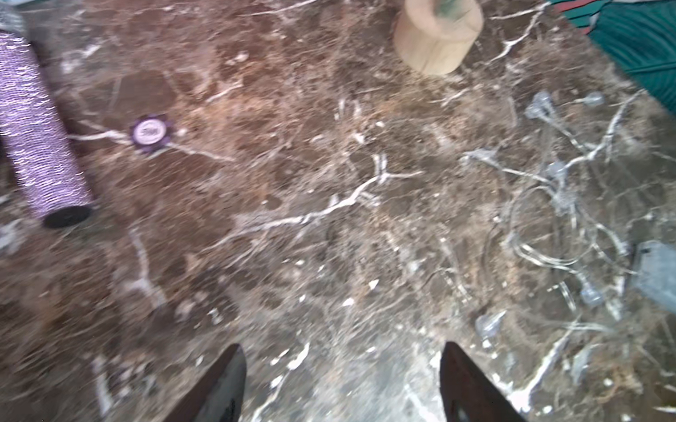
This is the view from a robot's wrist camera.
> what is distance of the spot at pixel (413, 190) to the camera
approximately 31.4 cm
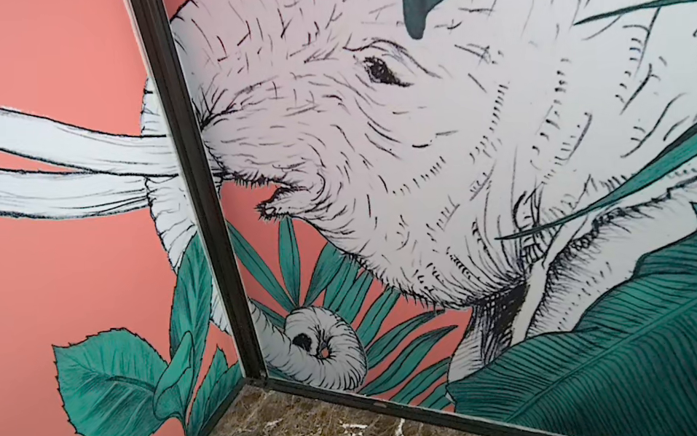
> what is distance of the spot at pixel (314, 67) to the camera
approximately 63.7 cm
